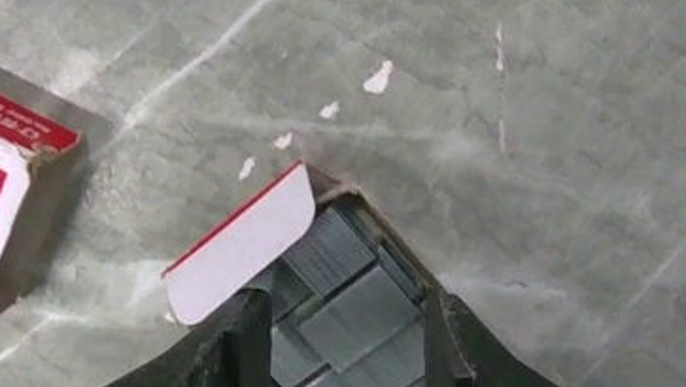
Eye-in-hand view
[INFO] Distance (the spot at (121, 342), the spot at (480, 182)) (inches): 3.2
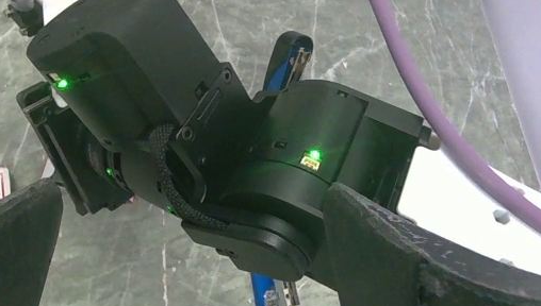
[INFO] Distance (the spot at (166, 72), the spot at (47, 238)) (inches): 3.2
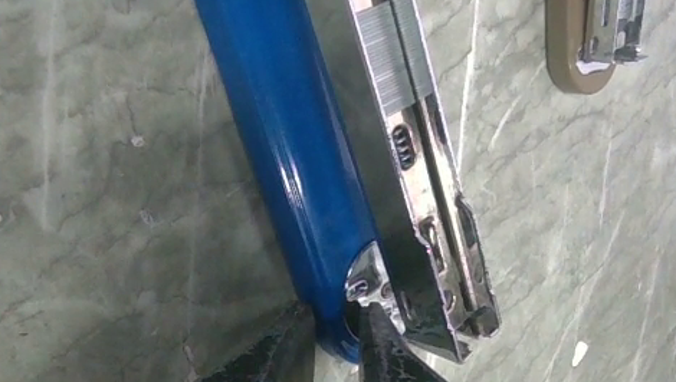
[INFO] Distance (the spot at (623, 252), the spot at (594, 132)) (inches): 2.2
